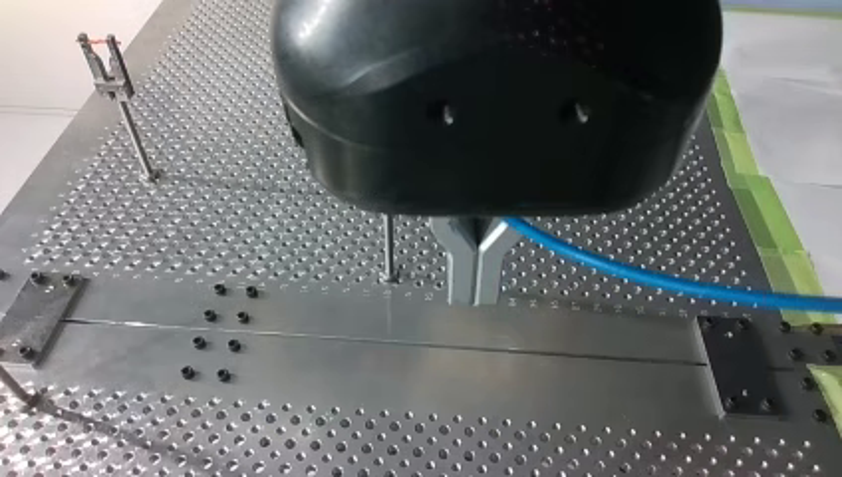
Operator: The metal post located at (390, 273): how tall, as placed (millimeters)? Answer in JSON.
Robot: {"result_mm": 44}
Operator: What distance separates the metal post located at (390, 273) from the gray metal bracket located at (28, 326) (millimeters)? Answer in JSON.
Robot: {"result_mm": 325}
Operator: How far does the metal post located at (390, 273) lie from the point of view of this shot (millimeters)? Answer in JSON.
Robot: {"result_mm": 587}
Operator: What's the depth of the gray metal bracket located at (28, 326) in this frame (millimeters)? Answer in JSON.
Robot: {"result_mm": 536}
